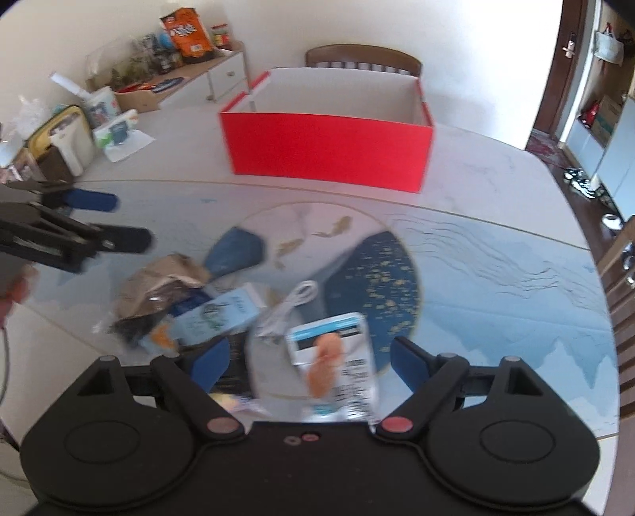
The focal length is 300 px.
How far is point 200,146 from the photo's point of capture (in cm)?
49.5

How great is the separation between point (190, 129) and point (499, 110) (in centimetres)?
118.6

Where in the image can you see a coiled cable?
[289,305]

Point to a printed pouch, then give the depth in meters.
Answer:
(337,349), 0.254 meters

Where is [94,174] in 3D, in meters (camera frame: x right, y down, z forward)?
(-0.475, -0.211, 0.491)

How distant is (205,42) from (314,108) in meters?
0.752

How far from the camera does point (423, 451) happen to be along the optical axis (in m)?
0.049

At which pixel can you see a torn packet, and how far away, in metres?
[158,286], 0.256 metres

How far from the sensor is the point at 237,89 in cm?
104.6

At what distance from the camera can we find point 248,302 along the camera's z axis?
0.856ft

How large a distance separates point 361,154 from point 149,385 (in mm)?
352

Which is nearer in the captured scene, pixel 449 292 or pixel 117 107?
pixel 449 292

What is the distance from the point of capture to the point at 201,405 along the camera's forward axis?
0.204 feet

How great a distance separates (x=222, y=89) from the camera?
37.27 inches

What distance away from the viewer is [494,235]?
34.0 cm

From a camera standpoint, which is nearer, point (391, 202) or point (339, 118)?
point (339, 118)

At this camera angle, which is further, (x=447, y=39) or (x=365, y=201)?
(x=447, y=39)

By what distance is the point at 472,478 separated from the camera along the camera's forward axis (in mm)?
37

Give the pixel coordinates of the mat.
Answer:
(495, 286)

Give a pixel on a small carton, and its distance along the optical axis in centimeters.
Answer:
(222, 313), 25.0 centimeters

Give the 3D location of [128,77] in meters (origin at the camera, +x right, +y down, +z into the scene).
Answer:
(-0.645, -0.683, 0.720)

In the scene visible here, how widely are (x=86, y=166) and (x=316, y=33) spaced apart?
961 mm
